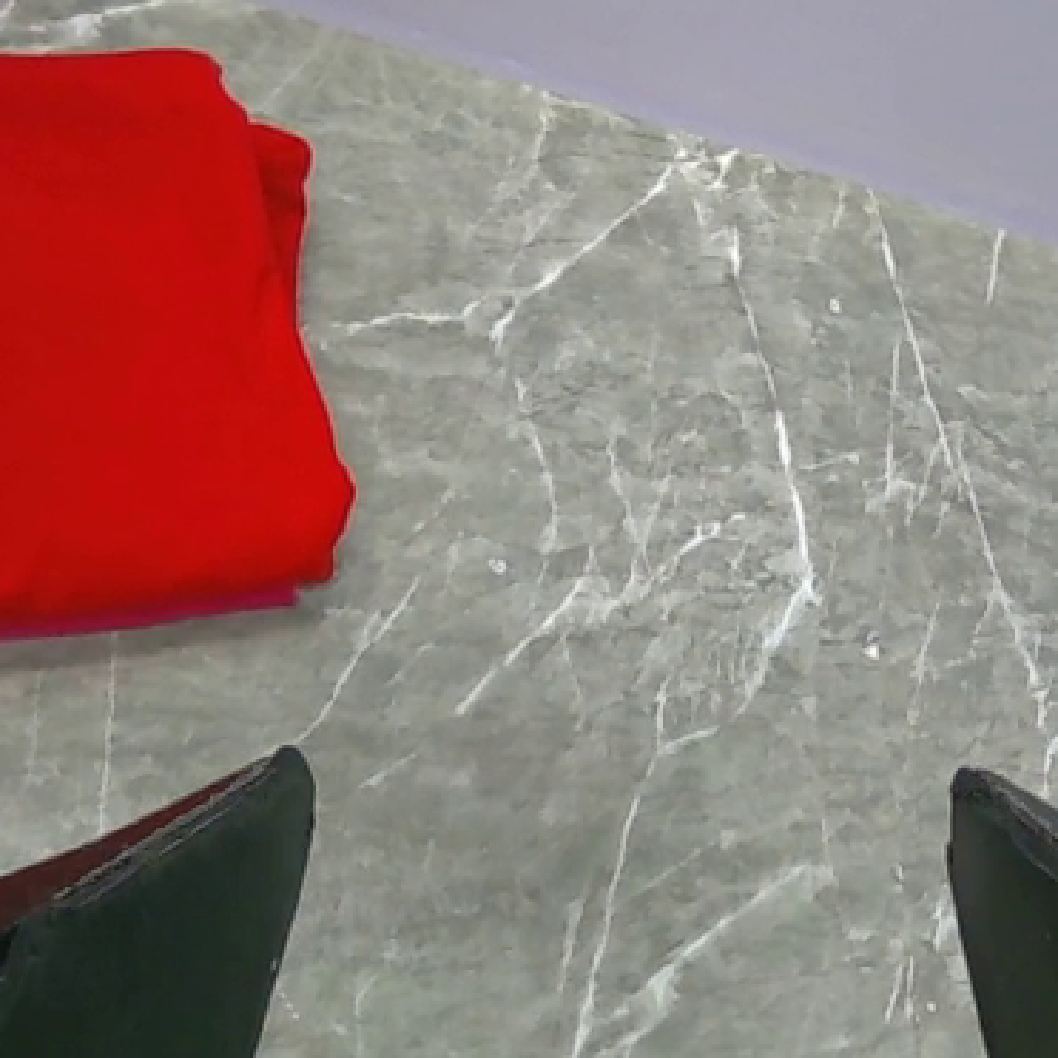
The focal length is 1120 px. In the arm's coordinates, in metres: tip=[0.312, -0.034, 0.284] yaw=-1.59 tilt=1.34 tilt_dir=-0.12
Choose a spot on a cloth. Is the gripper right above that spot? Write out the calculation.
Cloth: pixel (44, 413)
Going straight down, the gripper lands at: (349, 1016)
Offset right in the picture ≈ -0.126 m
Offset up in the picture ≈ 0.170 m
Picture right, in the arm's axes = (cos(yaw), sin(yaw)) = (cos(-1.59), sin(-1.59)) = (-0.019, -1.000)
Picture up, in the arm's axes = (-sin(yaw), cos(yaw)) = (1.000, -0.019)
Move = offset right * picture right + offset up * picture up = -0.126 * (-0.019, -1.000) + 0.170 * (1.000, -0.019) = (0.172, 0.123) m
New position = tip + move = (0.312, -0.034) + (0.172, 0.123) = (0.484, 0.089) m
Length of the move = sqrt(0.172^2 + 0.123^2) = 0.211 m
Lined up (within 0.02 m)? 0.211 >= 0.02, so no
